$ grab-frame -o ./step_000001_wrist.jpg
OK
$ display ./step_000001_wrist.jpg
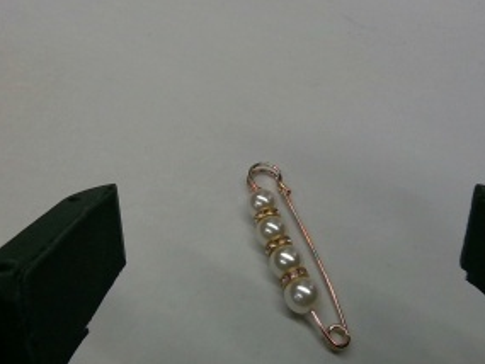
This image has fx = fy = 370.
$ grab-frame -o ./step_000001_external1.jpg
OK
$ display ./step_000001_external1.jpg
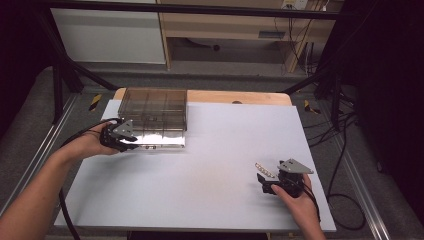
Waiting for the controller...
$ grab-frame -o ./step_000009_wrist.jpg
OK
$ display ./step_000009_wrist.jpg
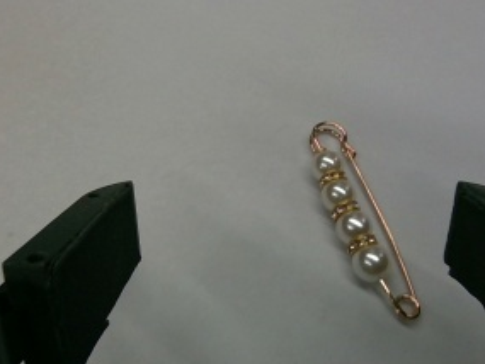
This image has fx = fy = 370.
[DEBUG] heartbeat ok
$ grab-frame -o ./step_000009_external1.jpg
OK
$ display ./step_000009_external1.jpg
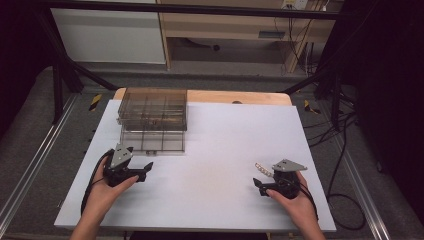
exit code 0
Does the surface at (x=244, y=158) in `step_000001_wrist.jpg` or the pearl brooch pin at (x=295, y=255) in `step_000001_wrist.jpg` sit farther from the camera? the surface at (x=244, y=158) in `step_000001_wrist.jpg`
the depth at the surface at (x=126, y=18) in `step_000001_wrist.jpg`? 9.3 in
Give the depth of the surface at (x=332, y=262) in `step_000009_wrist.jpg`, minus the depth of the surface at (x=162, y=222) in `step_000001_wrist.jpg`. -0.9 in
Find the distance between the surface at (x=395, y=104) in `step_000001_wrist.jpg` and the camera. 7.4 in
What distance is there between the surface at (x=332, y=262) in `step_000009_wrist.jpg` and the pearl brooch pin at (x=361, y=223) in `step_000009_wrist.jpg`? 0.6 in
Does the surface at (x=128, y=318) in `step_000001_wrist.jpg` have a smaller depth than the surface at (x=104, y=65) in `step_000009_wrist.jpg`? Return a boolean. true
